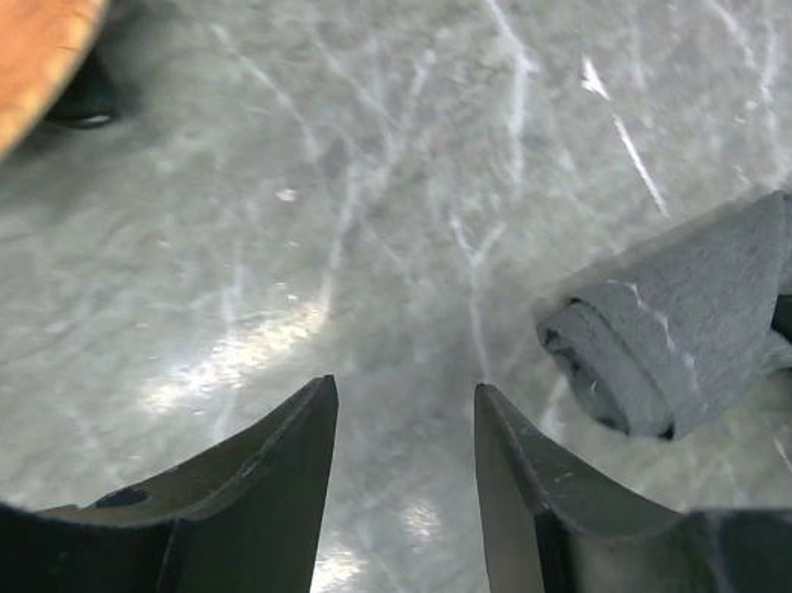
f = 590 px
State the distance between the gripper fingertips and the grey cloth at x=664, y=339. Use cm. Digits only.
16.5
